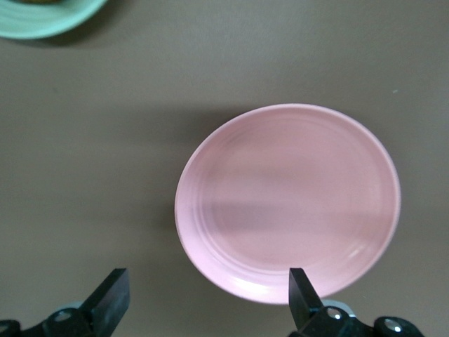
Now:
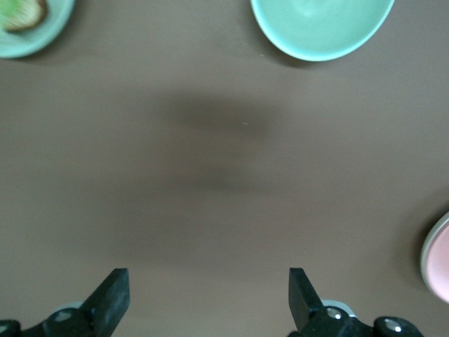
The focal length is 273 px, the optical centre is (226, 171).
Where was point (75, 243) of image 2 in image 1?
[151, 294]
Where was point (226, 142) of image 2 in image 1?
[369, 122]
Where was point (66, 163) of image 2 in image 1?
[135, 185]
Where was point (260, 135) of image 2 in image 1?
[421, 104]
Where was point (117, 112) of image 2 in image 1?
[205, 101]
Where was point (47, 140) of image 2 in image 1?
[106, 156]
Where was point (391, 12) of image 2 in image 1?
out of view
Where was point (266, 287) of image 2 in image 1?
[423, 326]
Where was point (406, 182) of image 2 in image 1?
out of view
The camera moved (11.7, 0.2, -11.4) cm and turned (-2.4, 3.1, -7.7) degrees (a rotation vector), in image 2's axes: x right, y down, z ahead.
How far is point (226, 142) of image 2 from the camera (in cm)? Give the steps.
Same point in image 1: (369, 122)
Lens distortion: small
With the camera's turn undone = (369, 122) rotated by (2.4, -3.1, 7.7) degrees = (357, 130)
Parallax in x = 357 - 226 = 131 px
Pixels from centre = 357 - 226 = 131 px
Depth = (focal length · move right - pixels from centre · move ahead) / parallax = (273 · 11.7 - 131 · (-11.4)) / 131 = (3194.1 - (-1493.4)) / 131 = 4687.5 / 131 = 35.8 cm
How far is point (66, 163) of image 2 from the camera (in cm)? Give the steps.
Same point in image 1: (135, 185)
Lens distortion: small
With the camera's turn undone = (135, 185) rotated by (2.4, -3.1, 7.7) degrees = (118, 160)
Parallax in x = 118 - 66 = 52 px
Pixels from centre = 118 - 226 = -108 px
Depth = (focal length · move right - pixels from centre · move ahead) / parallax = (273 · 11.7 - (-108) · (-11.4)) / 52 = (3194.1 - 1231.2) / 52 = 1962.9 / 52 = 37.7 cm
